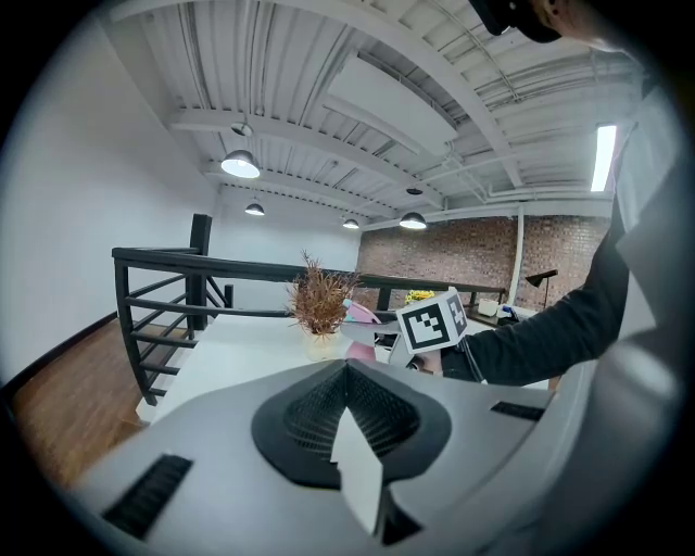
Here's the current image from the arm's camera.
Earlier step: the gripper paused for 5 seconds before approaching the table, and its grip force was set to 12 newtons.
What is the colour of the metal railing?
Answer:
Black
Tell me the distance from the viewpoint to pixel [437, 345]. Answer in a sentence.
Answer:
Its depth is about 19.3 cm.
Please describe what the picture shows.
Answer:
The picture shows a fisheye view from a gripper of an indoor space with a white table, a potted plant, a railing, hanging lamps, a partly visible brick wall and a person's arm beside a black-and-white marker.
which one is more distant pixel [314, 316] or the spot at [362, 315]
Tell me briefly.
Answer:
Probably pixel [314, 316].
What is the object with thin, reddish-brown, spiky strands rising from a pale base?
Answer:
It appears to be a dried or artificial plant in a pale pot.
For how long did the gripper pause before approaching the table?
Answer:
The gripper paused for 5 seconds before approaching the table.
